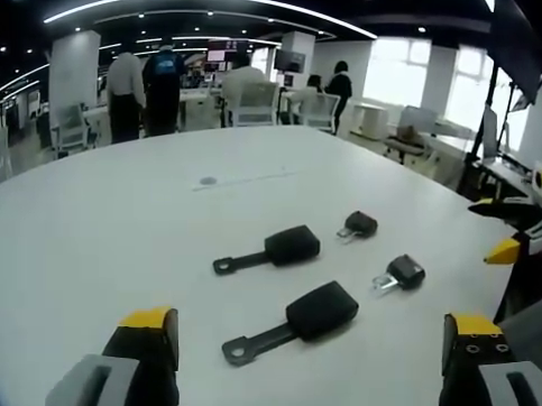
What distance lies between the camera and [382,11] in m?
3.437

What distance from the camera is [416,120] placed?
288.5cm

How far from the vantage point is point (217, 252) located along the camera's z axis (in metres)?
0.353

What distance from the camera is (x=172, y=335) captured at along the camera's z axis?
86mm

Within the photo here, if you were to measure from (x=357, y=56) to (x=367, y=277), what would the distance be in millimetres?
6534

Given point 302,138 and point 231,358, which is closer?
point 231,358

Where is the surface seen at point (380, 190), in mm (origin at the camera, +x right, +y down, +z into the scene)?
(292, -35, 589)

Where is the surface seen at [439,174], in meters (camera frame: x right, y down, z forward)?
(1.640, -0.288, 1.916)

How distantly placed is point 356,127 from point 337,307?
4228 mm

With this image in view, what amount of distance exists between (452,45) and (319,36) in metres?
3.879

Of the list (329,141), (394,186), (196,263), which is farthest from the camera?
(329,141)

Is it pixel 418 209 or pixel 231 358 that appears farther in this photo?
pixel 418 209

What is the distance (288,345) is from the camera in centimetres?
22.5

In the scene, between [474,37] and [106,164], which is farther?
[474,37]

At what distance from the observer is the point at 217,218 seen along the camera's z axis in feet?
1.424

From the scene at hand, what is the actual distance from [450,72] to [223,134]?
4.936 m

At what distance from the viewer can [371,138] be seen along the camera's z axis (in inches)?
145.29

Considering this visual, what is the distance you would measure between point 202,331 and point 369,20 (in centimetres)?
591.5

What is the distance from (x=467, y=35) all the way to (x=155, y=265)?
5744 millimetres

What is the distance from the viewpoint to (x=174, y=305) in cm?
26.1

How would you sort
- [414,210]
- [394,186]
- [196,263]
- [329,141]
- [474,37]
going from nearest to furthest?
[196,263] < [414,210] < [394,186] < [329,141] < [474,37]

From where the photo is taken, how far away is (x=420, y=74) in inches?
151.85

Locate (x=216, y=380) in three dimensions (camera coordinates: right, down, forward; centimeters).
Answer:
(-6.2, 17.3, 18.4)
